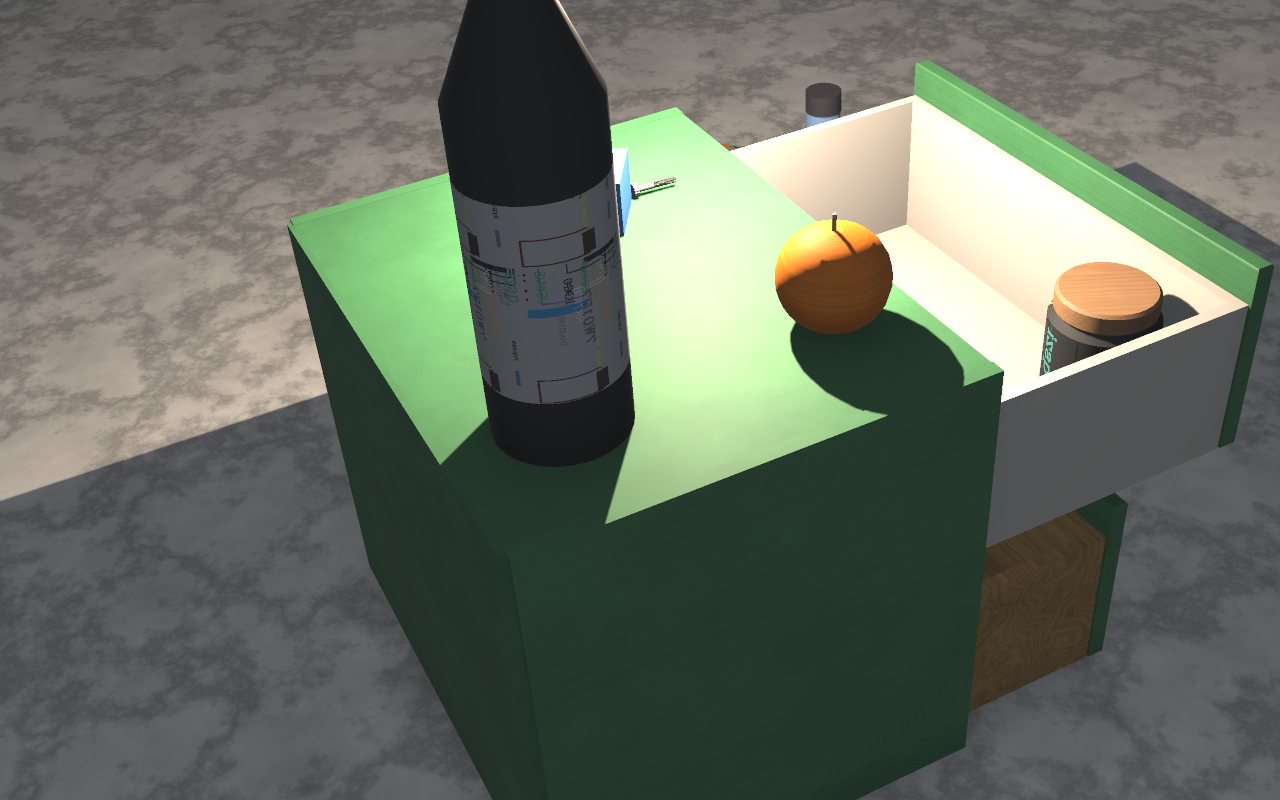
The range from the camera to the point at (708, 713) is 0.82 m.
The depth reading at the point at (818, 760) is 0.90 m.
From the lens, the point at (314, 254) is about 0.93 m away.
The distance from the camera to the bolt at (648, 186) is 0.96 m.
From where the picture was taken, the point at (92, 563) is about 1.17 m away.
